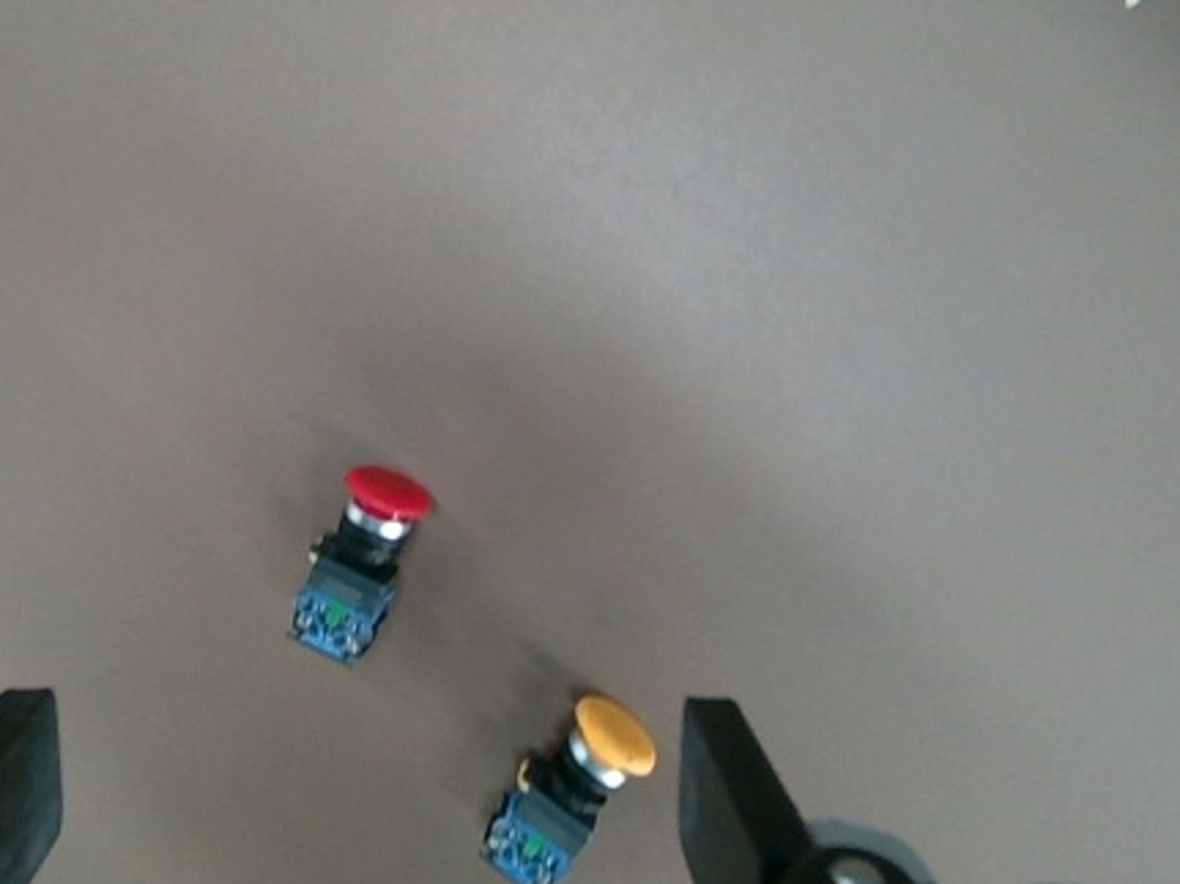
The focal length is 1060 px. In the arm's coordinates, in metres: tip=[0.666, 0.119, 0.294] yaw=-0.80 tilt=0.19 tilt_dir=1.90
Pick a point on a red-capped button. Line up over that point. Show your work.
Red-capped button: pixel (392, 496)
Where the gripper would land: (538, 451)
Gap right in the picture ≈ -0.059 m
Gap up in the picture ≈ -0.016 m
Picture right, in the arm's axes = (cos(yaw), sin(yaw)) = (cos(-0.80), sin(-0.80)) = (0.697, -0.717)
Picture up, in the arm's axes = (-sin(yaw), cos(yaw)) = (0.717, 0.697)
Move = gap right × picture right + gap up × picture up = -0.059 × (0.697, -0.717) + (-0.016) × (0.717, 0.697) = (-0.053, 0.031) m
New position = tip + move = (0.666, 0.119) + (-0.053, 0.031) = (0.613, 0.150) m
Length of the move = √((-0.053)² + 0.031²) = 0.061 m
Already lined up (within 0.02 m)? 0.061 ≥ 0.02, so no
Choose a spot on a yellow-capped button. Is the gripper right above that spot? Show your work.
Yellow-capped button: pixel (617, 737)
Where the gripper would land: (538, 451)
Gap right in the picture ≈ 0.033 m
Gap up in the picture ≈ -0.115 m
Picture right, in the arm's axes = (cos(yaw), sin(yaw)) = (cos(-0.80), sin(-0.80)) = (0.697, -0.717)
Picture up, in the arm's axes = (-sin(yaw), cos(yaw)) = (0.717, 0.697)
Move = gap right × picture right + gap up × picture up = 0.033 × (0.697, -0.717) + (-0.115) × (0.717, 0.697) = (-0.059, -0.104) m
New position = tip + move = (0.666, 0.119) + (-0.059, -0.104) = (0.607, 0.015) m
Length of the move = √((-0.059)² + (-0.104)²) = 0.120 m
Lined up (within 0.02 m)? 0.120 ≥ 0.02, so no
